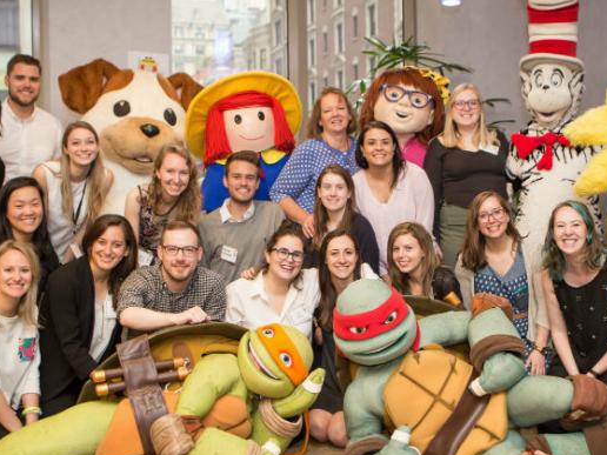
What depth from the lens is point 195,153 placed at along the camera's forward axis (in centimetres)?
387

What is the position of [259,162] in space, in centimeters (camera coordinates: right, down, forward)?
(-19, -28, 336)

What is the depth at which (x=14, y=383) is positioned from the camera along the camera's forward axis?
8.97ft

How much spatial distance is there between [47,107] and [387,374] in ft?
8.24

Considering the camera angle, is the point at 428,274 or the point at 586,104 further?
the point at 586,104

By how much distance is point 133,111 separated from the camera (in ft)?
12.2

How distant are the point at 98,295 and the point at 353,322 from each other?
1012 mm

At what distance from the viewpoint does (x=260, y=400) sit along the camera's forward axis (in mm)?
2662

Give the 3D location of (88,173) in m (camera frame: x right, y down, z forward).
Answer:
(-0.92, -0.23, 3.38)

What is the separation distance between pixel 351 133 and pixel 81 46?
62.0 inches

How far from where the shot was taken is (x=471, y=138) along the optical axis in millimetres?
3655

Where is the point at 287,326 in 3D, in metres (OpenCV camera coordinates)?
(-0.05, 0.34, 2.68)

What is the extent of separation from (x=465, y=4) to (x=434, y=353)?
3412 millimetres

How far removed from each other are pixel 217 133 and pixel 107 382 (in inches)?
58.7

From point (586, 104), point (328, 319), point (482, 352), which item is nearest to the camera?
point (482, 352)

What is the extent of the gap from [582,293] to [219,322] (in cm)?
136

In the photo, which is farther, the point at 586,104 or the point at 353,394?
the point at 586,104

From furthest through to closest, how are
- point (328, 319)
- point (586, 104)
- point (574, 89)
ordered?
point (586, 104), point (574, 89), point (328, 319)

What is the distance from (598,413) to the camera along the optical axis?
7.84ft

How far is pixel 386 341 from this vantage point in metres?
2.53

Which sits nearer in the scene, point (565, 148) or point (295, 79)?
point (565, 148)

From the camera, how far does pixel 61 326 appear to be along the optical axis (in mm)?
2806

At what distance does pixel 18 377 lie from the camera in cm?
273
